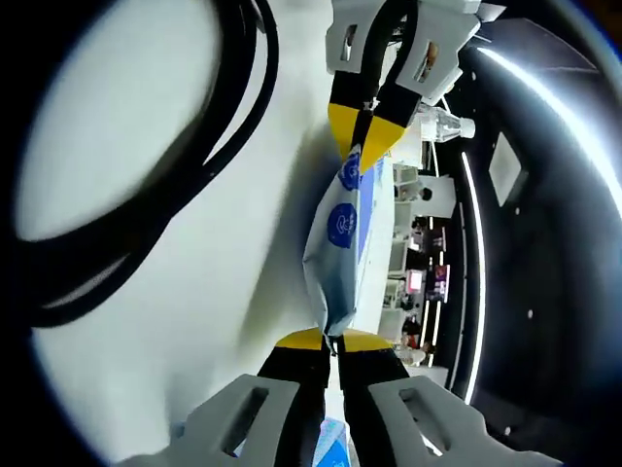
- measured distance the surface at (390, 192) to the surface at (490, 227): 392 cm.
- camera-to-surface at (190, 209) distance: 6 cm.
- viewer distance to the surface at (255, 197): 10 cm.
